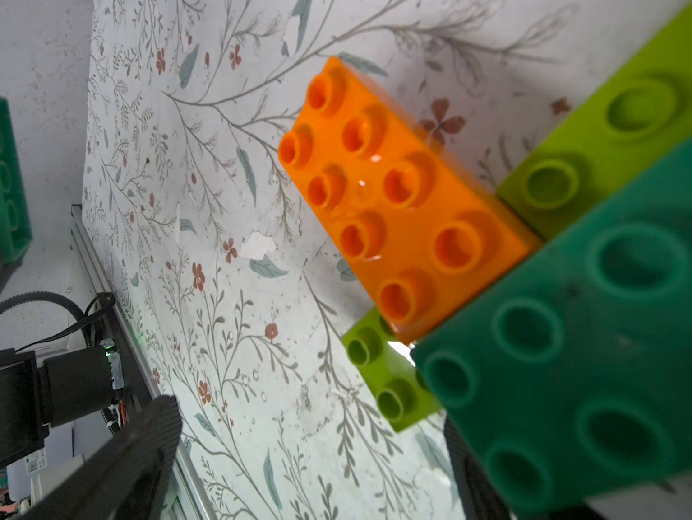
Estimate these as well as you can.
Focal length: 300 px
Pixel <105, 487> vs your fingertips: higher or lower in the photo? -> Lower.
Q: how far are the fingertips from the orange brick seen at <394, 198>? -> Approximately 7 centimeters.
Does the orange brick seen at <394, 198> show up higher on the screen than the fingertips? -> Yes.
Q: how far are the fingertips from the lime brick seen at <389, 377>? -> Approximately 3 centimeters.
